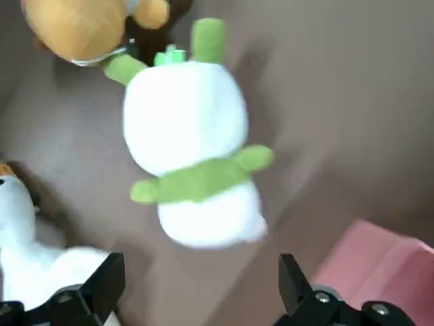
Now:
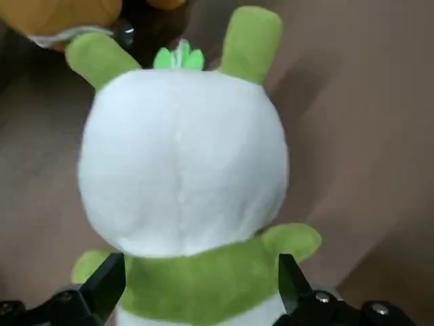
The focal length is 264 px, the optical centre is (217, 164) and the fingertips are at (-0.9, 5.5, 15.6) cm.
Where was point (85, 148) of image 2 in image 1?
[125, 119]
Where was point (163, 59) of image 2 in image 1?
[160, 59]
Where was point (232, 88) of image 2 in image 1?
[202, 71]
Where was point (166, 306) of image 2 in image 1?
[184, 194]
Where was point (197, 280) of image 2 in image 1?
[198, 177]
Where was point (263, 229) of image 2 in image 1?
[236, 153]
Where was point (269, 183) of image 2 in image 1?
[233, 122]
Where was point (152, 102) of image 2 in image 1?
[160, 85]
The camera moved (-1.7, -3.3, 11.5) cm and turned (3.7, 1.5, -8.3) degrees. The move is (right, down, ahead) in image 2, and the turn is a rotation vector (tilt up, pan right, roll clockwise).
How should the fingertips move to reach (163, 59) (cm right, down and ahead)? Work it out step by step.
In image 1: (160, 59)
Lens distortion: small, but the point shifts too little to triangulate reliably
Depth ≈ 19.8 cm
Right of the camera = (x - centre x) * depth / focal length = (163 - 217) * 19.8 / 264 = -4.0 cm
Down from the camera = (y - centre y) * depth / focal length = (59 - 164) * 19.8 / 264 = -7.9 cm
From the fingertips = (right, down, depth) - fingertips = (-4.0, -7.9, 19.8) - (-0.9, 5.5, 15.6) = (-3.1, -13.4, 4.2) cm
If I closed now, would that point be between the fingertips? no
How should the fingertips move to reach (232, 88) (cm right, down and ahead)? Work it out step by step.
In image 1: (202, 71)
Lens distortion: small
With the camera's turn undone = (202, 71) rotated by (-3.7, -1.5, 8.3) degrees = (208, 88)
Disparity in x = 208 - 232 = -24 px
Pixels from centre = 208 - 217 = -9 px
Depth = (focal length * move right - pixels from centre * move ahead) / disparity = (264 * (-1.7) - (-9) * 11.5) / (-24) = (-448.8 - (-103.5)) / (-24) = -345.3 / (-24) = 14.4 cm
Right of the camera = (x - centre x) * depth / focal length = (232 - 217) * 14.4 / 264 = 0.8 cm
Down from the camera = (y - centre y) * depth / focal length = (88 - 164) * 14.4 / 264 = -4.1 cm
From the fingertips = (right, down, depth) - fingertips = (0.8, -4.1, 14.4) - (-0.9, 5.5, 15.6) = (1.7, -9.6, -1.2) cm
If I closed now, would that point be between the fingertips? no
